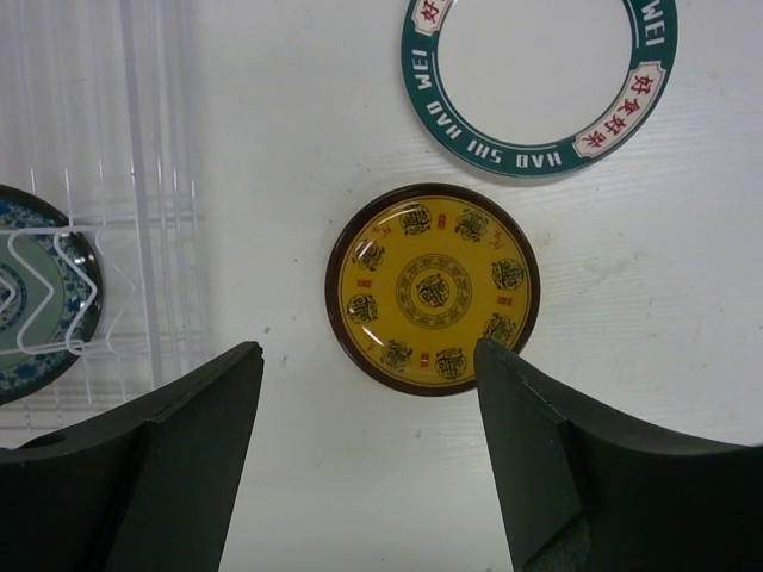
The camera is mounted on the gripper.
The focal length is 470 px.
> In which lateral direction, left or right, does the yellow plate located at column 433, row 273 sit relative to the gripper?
right
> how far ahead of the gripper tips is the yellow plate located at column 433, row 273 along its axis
around 14.6 centimetres
